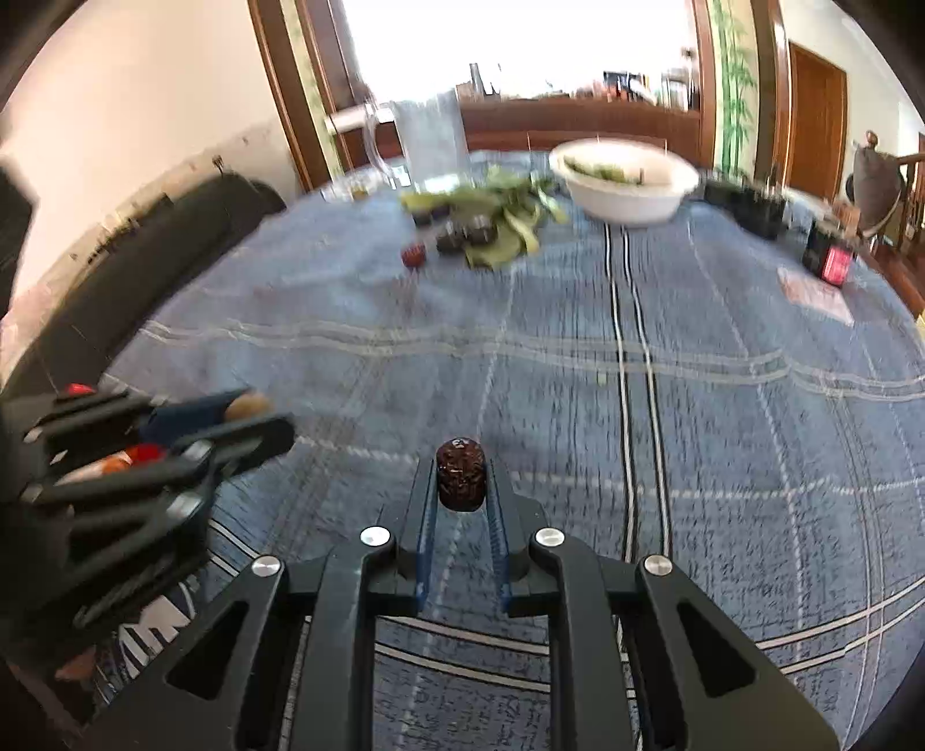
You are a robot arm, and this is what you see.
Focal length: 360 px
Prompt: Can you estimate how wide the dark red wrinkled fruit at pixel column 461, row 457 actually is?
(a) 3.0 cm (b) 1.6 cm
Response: (b) 1.6 cm

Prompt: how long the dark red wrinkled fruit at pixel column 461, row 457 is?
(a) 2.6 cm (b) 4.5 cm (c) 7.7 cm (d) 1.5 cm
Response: (a) 2.6 cm

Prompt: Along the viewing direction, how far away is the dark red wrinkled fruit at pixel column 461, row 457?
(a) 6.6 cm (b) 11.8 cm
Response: (b) 11.8 cm

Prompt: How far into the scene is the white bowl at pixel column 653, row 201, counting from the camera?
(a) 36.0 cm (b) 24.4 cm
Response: (b) 24.4 cm

